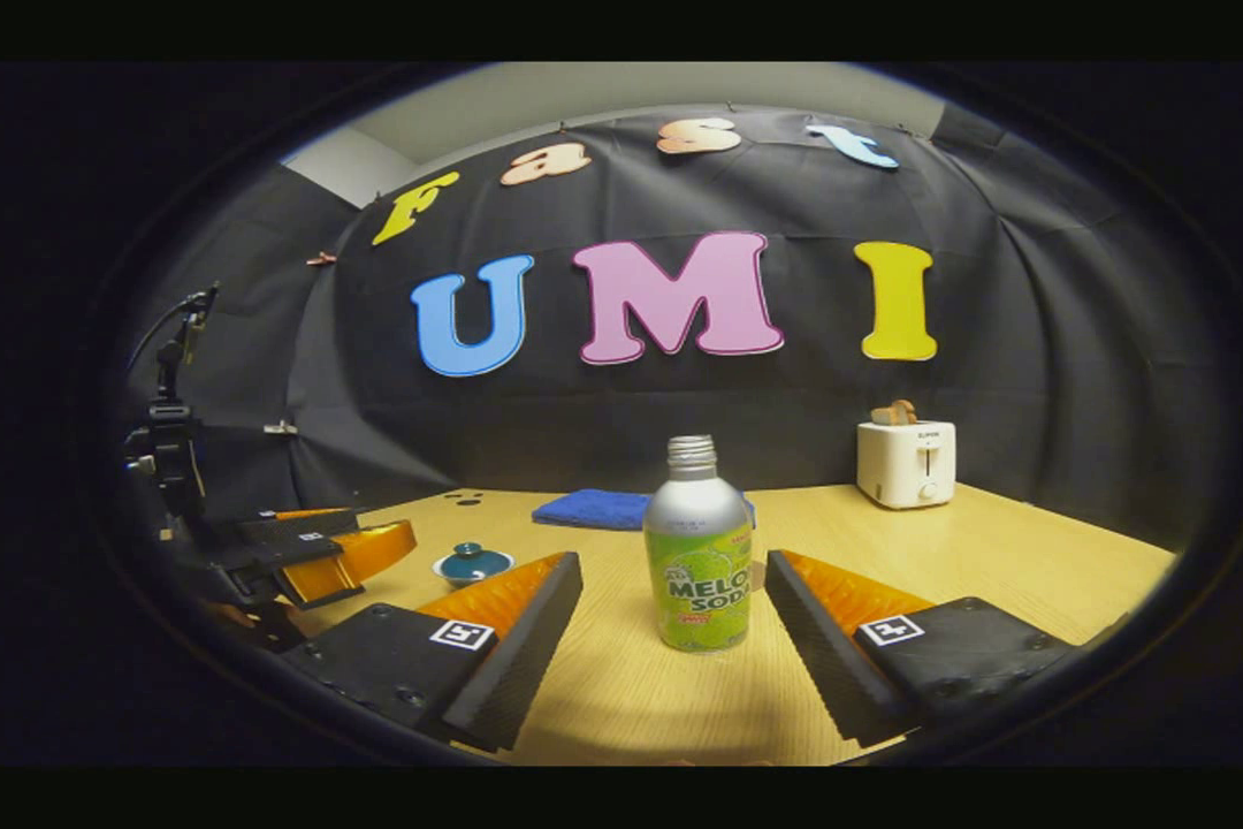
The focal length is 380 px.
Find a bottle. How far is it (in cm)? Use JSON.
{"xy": [699, 553], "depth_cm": 20.0}
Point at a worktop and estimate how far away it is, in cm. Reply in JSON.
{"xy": [967, 553], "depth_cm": 30.5}
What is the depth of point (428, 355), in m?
0.739
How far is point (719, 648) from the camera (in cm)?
22.4
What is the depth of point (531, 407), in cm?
76.4
